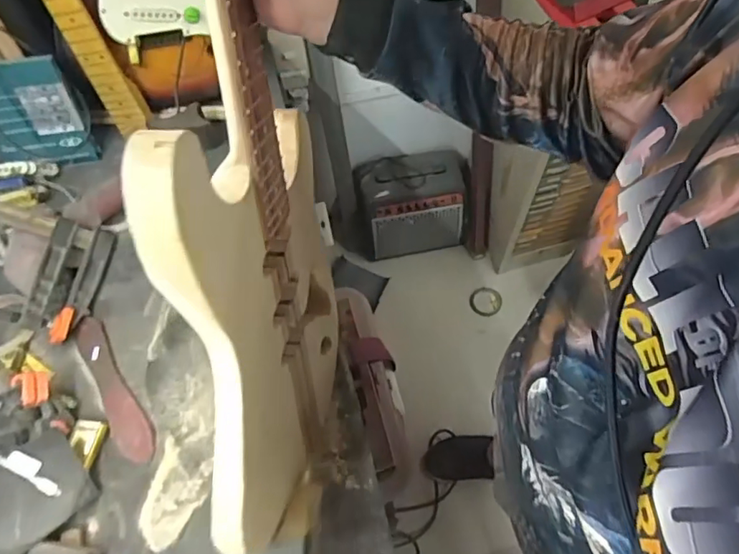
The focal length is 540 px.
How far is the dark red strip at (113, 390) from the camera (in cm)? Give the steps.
Endpoints: (78, 322), (147, 462)
True span ≈ 21.0 cm
Apparent span = √((147 - 78)² + (462 - 322)²) = 156 px
Distance from the camera = focal length × true span / apparent span = 540 × 21.0 / 156 = 72.7 cm
